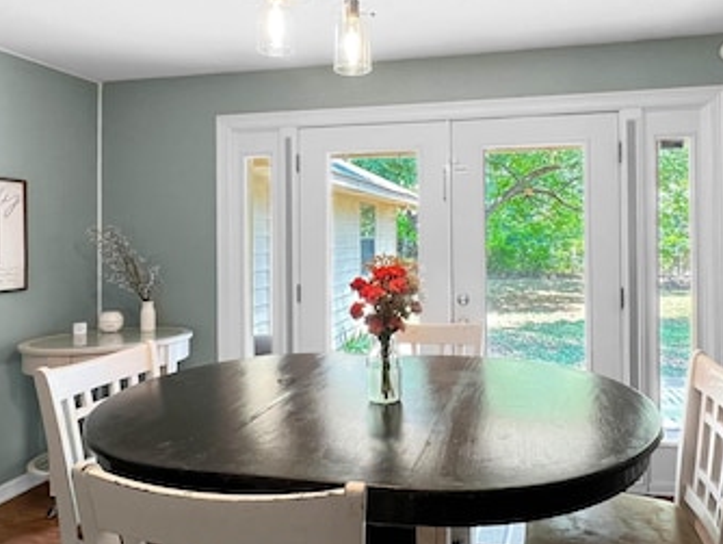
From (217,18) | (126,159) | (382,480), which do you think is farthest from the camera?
(126,159)

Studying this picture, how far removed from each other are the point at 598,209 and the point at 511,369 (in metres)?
1.43

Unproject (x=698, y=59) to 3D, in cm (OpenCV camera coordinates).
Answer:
(162, -102, 299)

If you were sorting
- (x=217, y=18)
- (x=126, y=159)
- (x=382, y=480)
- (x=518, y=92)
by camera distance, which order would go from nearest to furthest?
(x=382, y=480) < (x=217, y=18) < (x=518, y=92) < (x=126, y=159)

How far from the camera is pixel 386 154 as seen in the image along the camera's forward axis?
3.50 meters

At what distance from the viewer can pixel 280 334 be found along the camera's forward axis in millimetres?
3718

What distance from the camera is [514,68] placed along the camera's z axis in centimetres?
325

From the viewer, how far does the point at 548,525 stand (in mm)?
1650

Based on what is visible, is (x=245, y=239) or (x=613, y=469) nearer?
(x=613, y=469)

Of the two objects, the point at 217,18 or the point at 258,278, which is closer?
the point at 217,18

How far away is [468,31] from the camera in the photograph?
293 centimetres

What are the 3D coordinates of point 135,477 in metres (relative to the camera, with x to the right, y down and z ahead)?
(-0.44, 0.39, 1.34)

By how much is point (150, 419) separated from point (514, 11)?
7.00 feet

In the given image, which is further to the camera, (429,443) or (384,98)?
(384,98)

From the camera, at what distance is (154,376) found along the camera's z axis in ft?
7.19

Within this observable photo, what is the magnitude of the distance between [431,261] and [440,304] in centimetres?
23

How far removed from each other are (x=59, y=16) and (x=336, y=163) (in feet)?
4.88

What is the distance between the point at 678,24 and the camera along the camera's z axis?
2818 mm

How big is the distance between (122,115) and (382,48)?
166 centimetres

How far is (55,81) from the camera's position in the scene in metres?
3.59

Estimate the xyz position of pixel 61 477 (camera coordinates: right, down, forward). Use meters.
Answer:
(-0.74, 0.51, 1.73)

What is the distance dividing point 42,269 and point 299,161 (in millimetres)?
1462

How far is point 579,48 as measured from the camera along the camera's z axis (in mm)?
3154
